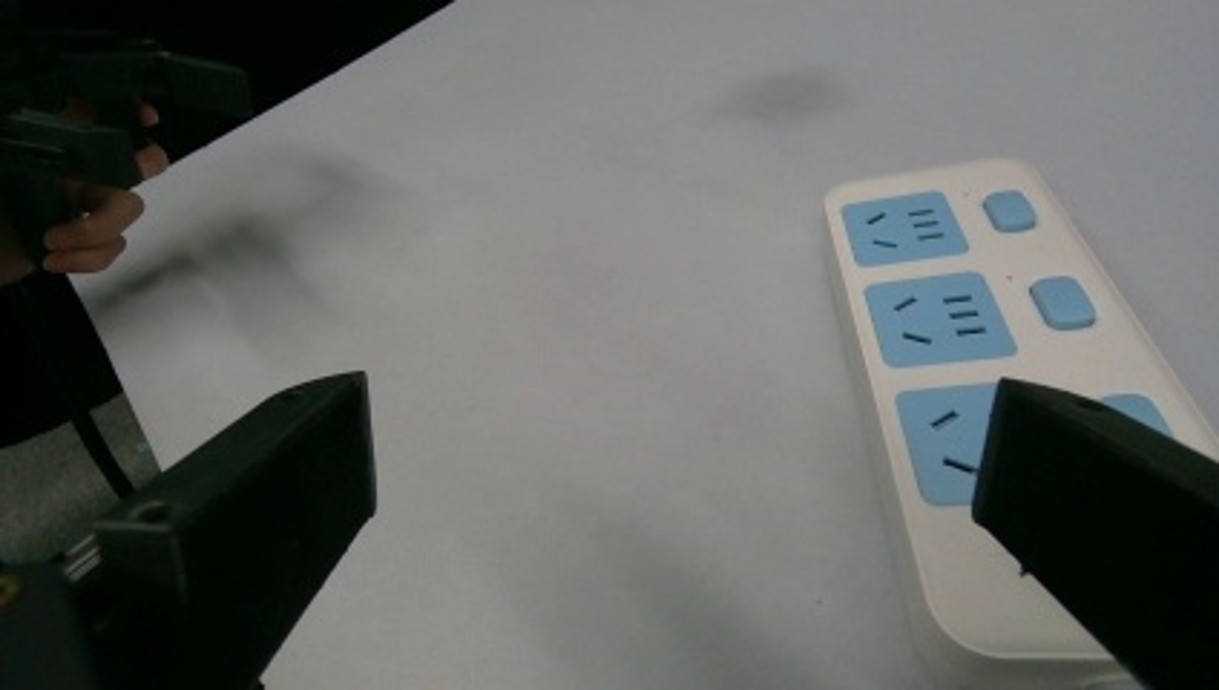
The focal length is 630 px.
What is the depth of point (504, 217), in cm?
33.2
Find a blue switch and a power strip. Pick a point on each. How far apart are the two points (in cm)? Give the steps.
Blue switch: at (1065, 306), depth ≈ 17.1 cm
Power strip: at (978, 300), depth ≈ 18.2 cm
Offset in the image plane ≈ 1.8 cm
Depth offset = 18.2 - 17.1 = 1.1 cm
Straight-line distance = sqrt(offset in the image plane^2 + depth offset^2) = sqrt(1.8^2 + 1.1^2) = 2.1 cm
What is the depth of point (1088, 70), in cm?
28.0
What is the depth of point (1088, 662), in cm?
12.2
